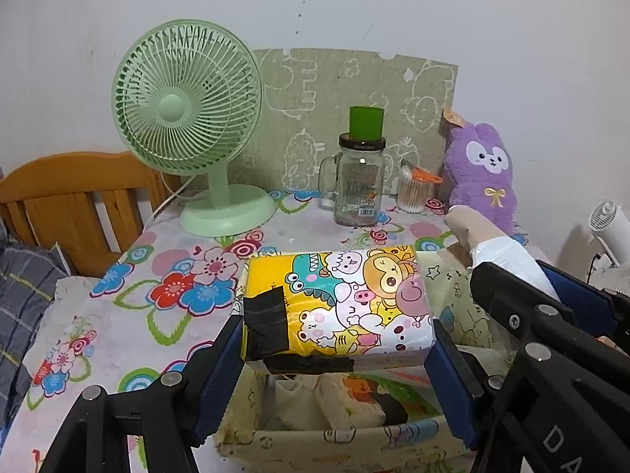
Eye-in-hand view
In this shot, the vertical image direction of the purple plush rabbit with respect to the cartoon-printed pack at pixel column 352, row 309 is up.
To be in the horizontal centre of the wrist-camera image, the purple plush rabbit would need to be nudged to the left.
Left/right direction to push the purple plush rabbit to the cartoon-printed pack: left.
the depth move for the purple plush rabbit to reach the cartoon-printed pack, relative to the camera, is closer
